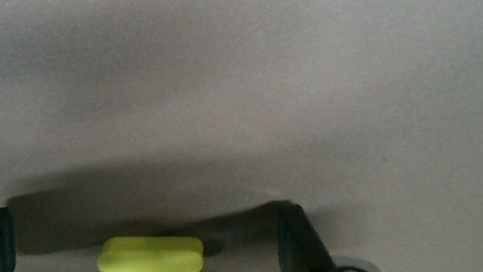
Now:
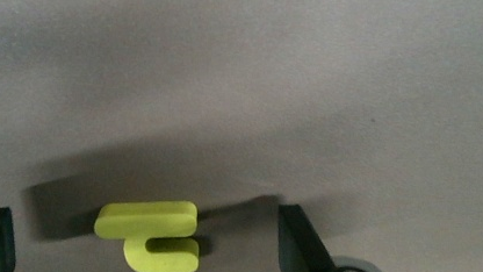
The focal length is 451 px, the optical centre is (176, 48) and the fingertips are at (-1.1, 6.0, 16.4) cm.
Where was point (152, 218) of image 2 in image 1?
[157, 254]
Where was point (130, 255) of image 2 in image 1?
out of view
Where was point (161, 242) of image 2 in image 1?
out of view
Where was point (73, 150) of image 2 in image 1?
[67, 165]
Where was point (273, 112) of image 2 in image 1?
[276, 128]
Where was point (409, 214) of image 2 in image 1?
[415, 230]
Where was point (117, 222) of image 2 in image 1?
[121, 257]
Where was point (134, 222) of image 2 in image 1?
[138, 258]
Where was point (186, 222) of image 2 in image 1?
[192, 260]
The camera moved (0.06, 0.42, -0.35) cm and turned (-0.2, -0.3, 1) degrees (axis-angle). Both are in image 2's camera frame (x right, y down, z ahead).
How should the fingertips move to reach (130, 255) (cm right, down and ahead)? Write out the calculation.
In image 1: out of view, so can't triangulate
Estimated depth ≈ 15.0 cm
Right of the camera = (x - centre x) · depth / focal length = (130 - 176) · 15.0 / 451 = -1.5 cm
Down from the camera = (y - centre y) · depth / focal length = (255 - 48) · 15.0 / 451 = 6.9 cm
From the fingertips = (right, down, depth) - fingertips = (-1.5, 6.9, 15.0) - (-1.1, 6.0, 16.4) = (-0.4, 0.9, -1.4) cm
Between the fingers? yes
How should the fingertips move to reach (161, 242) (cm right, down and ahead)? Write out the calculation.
In image 1: out of view, so can't triangulate
Estimated depth ≈ 15.4 cm
Right of the camera = (x - centre x) · depth / focal length = (161 - 176) · 15.4 / 451 = -0.5 cm
Down from the camera = (y - centre y) · depth / focal length = (242 - 48) · 15.4 / 451 = 6.6 cm
From the fingertips = (right, down, depth) - fingertips = (-0.5, 6.6, 15.4) - (-1.1, 6.0, 16.4) = (0.6, 0.6, -1.0) cm
Between the fingers? yes
